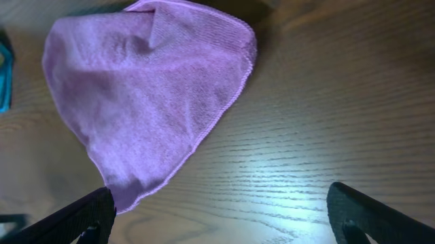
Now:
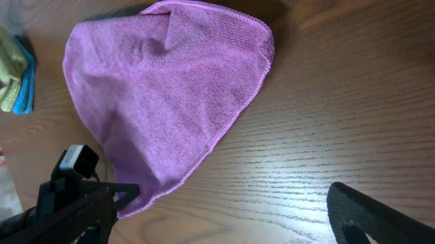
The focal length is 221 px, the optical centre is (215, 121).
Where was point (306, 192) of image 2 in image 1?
[288, 191]
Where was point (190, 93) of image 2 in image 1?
[175, 93]
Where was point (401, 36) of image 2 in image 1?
[377, 40]
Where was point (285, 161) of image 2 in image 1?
[269, 160]
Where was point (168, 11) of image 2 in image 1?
[153, 9]
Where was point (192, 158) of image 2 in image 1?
[176, 158]
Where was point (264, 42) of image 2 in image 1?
[247, 43]
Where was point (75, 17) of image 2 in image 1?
[56, 11]
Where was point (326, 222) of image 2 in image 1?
[307, 220]
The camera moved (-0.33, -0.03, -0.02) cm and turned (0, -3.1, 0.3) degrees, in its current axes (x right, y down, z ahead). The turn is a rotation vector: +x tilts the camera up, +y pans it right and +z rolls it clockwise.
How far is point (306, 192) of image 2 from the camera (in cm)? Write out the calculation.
Match in image 1: (288, 191)
Lens distortion: small
With the camera's turn undone = (288, 191) rotated by (0, 3.1, -0.3) degrees = (302, 192)
Parallax in x = 302 - 306 = -4 px, too small to triangulate
Depth by eye ≈ 18.9 cm
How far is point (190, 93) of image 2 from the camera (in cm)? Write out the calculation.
Match in image 1: (175, 93)
Lens distortion: small
With the camera's turn undone = (175, 93) rotated by (0, 3.1, -0.3) degrees = (187, 93)
Parallax in x = 187 - 190 = -3 px, too small to triangulate
Depth by eye ≈ 22.8 cm
